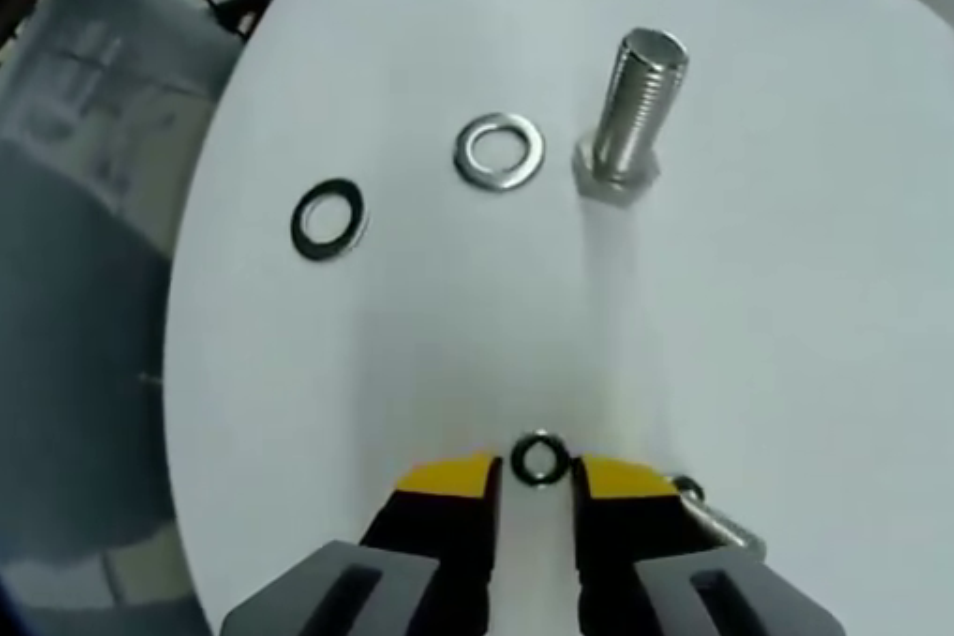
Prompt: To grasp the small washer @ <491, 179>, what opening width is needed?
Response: ~3.5 centimetres

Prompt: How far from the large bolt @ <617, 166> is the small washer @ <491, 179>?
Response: ~4.7 centimetres

